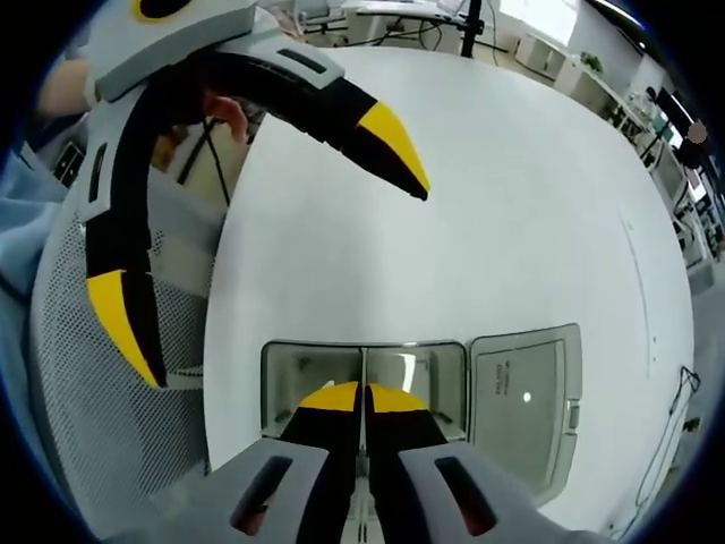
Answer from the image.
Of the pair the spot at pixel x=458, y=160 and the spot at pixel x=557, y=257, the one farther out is the spot at pixel x=458, y=160.
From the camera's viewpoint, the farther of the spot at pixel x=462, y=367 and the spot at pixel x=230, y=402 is the spot at pixel x=230, y=402.
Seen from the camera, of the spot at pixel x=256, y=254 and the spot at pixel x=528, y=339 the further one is the spot at pixel x=256, y=254.
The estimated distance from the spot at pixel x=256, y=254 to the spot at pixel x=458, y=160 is 0.224 m.
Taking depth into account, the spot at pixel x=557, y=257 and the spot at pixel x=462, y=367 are 0.171 m apart.
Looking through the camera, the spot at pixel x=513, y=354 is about 0.135 m away.
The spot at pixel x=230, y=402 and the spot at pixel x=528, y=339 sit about 0.229 m from each other.
